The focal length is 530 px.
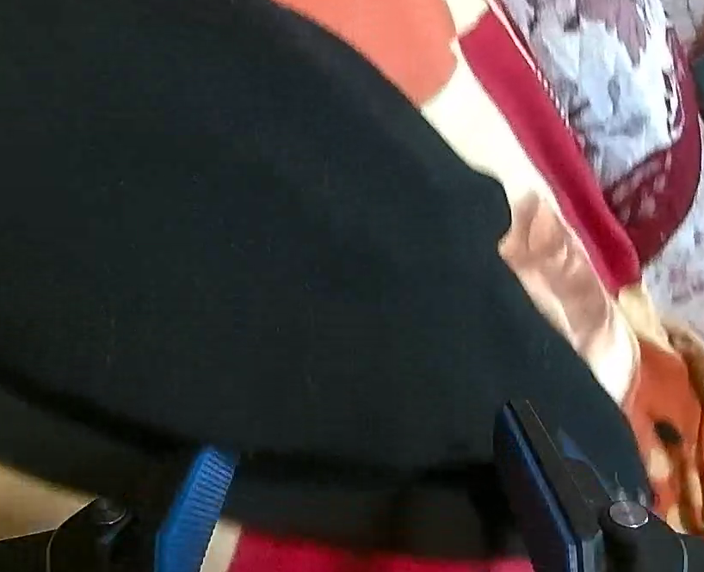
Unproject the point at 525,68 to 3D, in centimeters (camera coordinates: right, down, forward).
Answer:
(12.1, -15.3, 33.5)

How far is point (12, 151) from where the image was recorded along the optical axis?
0.298 feet

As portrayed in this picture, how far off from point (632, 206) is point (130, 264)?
0.57 metres

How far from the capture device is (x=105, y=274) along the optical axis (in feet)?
0.34

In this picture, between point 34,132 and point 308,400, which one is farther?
point 308,400

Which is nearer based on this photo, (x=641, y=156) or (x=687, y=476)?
(x=687, y=476)

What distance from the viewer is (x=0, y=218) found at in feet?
0.29

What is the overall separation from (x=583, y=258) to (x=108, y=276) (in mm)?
317

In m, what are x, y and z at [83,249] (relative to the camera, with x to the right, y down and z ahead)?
(-0.056, -0.008, 0.101)

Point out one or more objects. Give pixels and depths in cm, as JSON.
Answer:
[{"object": "black pants", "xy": [71, 170], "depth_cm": 9.9}]

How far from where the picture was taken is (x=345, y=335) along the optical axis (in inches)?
5.63

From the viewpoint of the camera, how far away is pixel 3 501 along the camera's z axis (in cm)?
9.0

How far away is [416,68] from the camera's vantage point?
0.23 metres

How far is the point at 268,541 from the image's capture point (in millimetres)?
147

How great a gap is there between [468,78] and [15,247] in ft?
0.82

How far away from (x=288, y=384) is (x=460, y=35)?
247 millimetres

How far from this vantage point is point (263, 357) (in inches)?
4.99

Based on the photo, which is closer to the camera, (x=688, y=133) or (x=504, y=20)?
(x=504, y=20)
